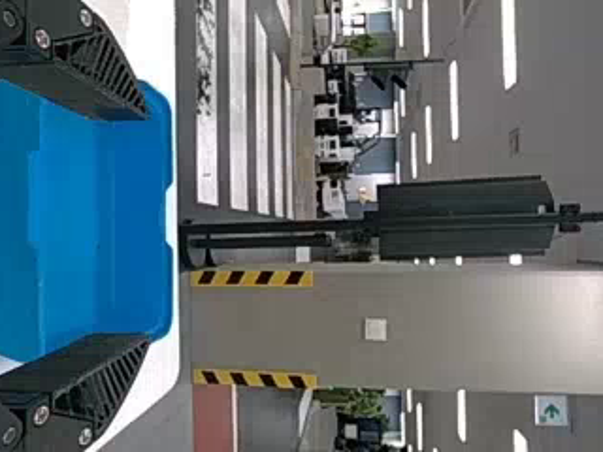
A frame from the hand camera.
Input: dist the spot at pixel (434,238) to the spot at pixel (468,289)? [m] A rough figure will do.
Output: approximately 0.8 meters
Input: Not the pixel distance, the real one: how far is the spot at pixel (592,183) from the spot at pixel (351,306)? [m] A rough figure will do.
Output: approximately 1.9 meters
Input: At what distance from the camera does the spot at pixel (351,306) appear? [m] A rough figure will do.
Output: approximately 2.5 meters
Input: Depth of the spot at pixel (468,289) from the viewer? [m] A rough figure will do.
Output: approximately 2.4 meters
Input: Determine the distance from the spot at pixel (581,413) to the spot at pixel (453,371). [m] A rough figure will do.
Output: approximately 1.4 meters
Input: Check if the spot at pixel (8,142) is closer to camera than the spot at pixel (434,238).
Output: yep
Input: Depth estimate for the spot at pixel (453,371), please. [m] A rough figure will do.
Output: approximately 2.4 meters
